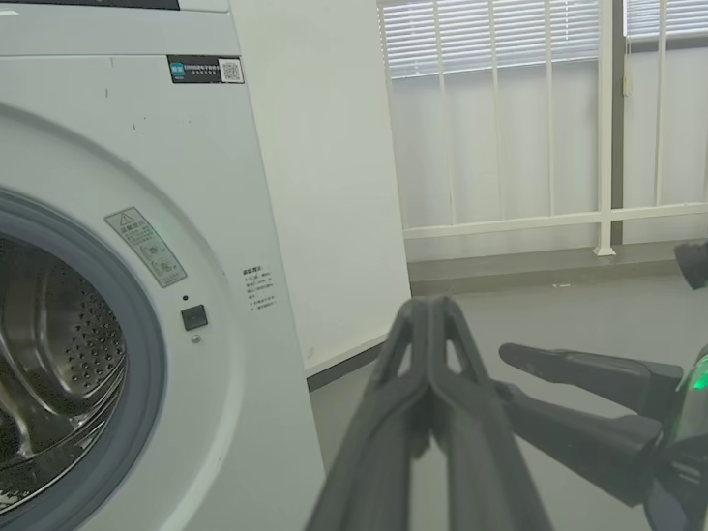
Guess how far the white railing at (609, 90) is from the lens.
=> 1.46m
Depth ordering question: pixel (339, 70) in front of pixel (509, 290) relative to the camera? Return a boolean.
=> True
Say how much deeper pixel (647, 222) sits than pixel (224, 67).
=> 1.11m
